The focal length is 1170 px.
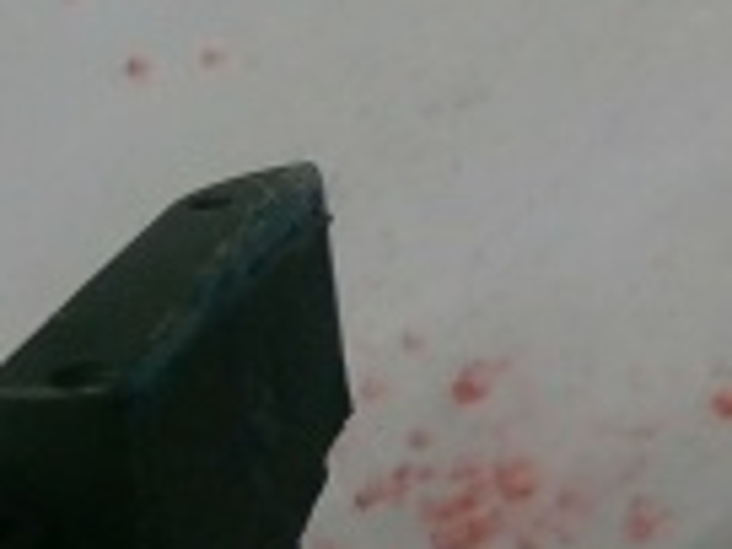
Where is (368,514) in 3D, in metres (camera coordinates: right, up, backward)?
(0.001, -0.028, -0.140)

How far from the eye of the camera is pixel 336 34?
7.38 inches

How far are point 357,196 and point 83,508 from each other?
93 millimetres

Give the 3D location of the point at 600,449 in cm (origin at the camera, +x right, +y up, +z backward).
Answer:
(2.8, -2.1, -13.5)

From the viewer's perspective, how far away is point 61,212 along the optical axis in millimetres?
182

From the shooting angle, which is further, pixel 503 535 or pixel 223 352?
pixel 503 535

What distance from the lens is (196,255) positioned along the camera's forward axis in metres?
0.094

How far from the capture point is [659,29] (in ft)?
0.555

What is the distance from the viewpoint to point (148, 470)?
7.8 centimetres

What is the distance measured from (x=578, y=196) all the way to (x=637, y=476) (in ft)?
0.138

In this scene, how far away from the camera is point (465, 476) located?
139 mm

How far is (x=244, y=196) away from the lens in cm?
10.4

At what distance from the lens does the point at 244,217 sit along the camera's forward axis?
0.099 m

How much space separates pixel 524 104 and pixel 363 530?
0.066 meters

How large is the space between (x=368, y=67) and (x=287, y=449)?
0.095m

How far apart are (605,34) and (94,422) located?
4.59 inches

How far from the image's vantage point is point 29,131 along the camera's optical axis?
0.634 ft

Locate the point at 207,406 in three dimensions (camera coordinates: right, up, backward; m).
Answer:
(-0.010, -0.009, -0.086)

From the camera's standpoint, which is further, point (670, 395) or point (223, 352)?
point (670, 395)
